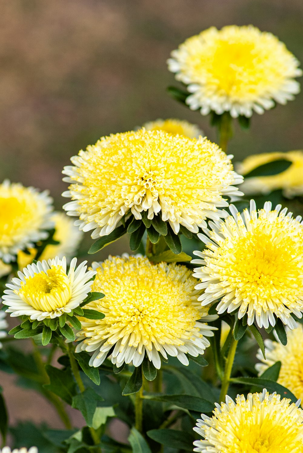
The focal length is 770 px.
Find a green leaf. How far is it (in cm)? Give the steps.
Position in the image: (184, 401)
Opposite edges: (146, 395), (213, 406)
Span in the image = sqrt((213 - 146)^2 + (406 - 395)^2) = 68 px
Physical span: about 3.3 cm
Depth = focal length * physical span / span in the image = 770 * 3.3 / 68 = 37.4 cm
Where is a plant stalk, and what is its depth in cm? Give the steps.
Position in the image: (228, 369)
Opposite edges: (221, 401), (233, 335)
Span in the image = sqrt((233 - 221)^2 + (401 - 335)^2) = 67 px
Physical span: about 3.2 cm
Depth = focal length * physical span / span in the image = 770 * 3.2 / 67 = 36.8 cm
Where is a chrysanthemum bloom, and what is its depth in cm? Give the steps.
Position in the image: (148, 180)
Opposite edges: (62, 193), (241, 177)
Span in the image = sqrt((241 - 62)^2 + (193 - 177)^2) = 180 px
Physical span: about 8.4 cm
Depth = focal length * physical span / span in the image = 770 * 8.4 / 180 = 35.9 cm
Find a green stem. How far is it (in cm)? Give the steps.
Position in the image: (81, 388)
Opposite edges: (68, 343), (100, 452)
Span in the image = sqrt((100 - 68)^2 + (452 - 343)^2) = 114 px
Physical span: about 5.5 cm
Depth = focal length * physical span / span in the image = 770 * 5.5 / 114 = 37.1 cm
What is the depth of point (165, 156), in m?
0.359
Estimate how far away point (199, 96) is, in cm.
49.6
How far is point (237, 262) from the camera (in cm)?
34.9
